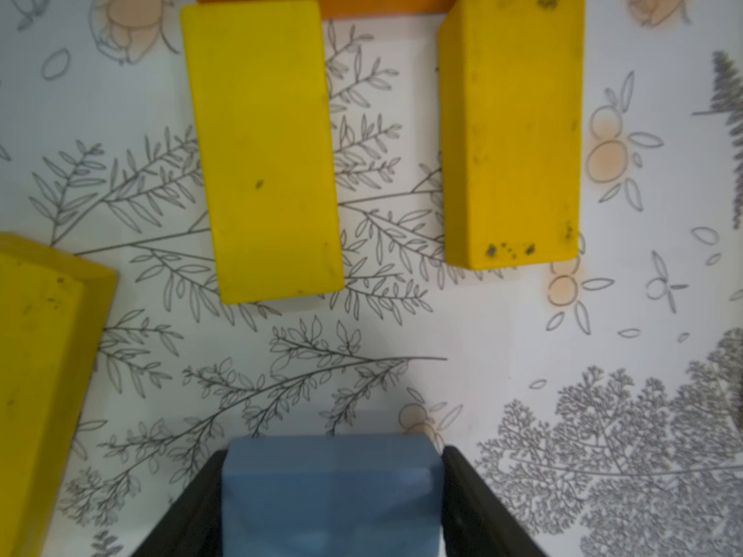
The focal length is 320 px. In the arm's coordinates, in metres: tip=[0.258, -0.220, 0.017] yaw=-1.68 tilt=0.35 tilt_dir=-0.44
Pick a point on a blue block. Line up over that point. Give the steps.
Blue block: pixel (331, 497)
Where the gripper would land: (330, 464)
Gap right in the image ~ -0.001 m
Gap up in the image ~ 0.000 m
Image right, in the arm's axes = (cos(yaw), sin(yaw)) = (cos(-1.68), sin(-1.68)) = (-0.109, -0.994)
Image up, in the arm's axes = (-sin(yaw), cos(yaw)) = (0.994, -0.109)
Move = gap right * image right + gap up * image up = -0.001 * (-0.109, -0.994) + 0.000 * (0.994, -0.109) = (0.000, 0.001) m
Goal = tip + move = (0.258, -0.220) + (0.000, 0.001) = (0.258, -0.219) m
Length of the move = sqrt(0.000**2 + 0.001**2) = 0.001 m
Already lined up (within 0.02 m)? 0.001 < 0.02, so yes
